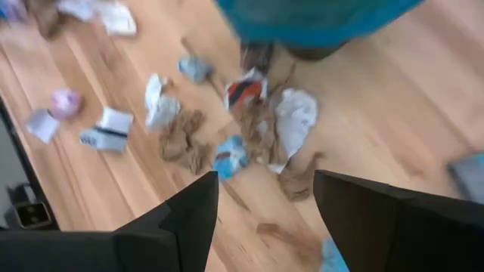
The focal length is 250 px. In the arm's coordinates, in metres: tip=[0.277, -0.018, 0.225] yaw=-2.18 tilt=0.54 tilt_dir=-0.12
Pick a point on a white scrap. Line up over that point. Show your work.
White scrap: pixel (162, 105)
Where the gripper would land: (297, 171)
Error right in the picture ~ -0.197 m
Error up in the picture ~ 0.098 m
Picture right, in the arm's axes = (cos(yaw), sin(yaw)) = (cos(-2.18), sin(-2.18)) = (-0.572, -0.820)
Picture up, in the arm's axes = (-sin(yaw), cos(yaw)) = (0.820, -0.572)
Move = error right * picture right + error up * picture up = -0.197 * (-0.572, -0.820) + 0.098 * (0.820, -0.572) = (0.193, 0.105) m
Target = tip + move = (0.277, -0.018) + (0.193, 0.105) = (0.470, 0.087) m
Length of the move = sqrt(0.193**2 + 0.105**2) = 0.220 m
Lined up before moving (within 0.02 m)? 0.220 >= 0.02, so no
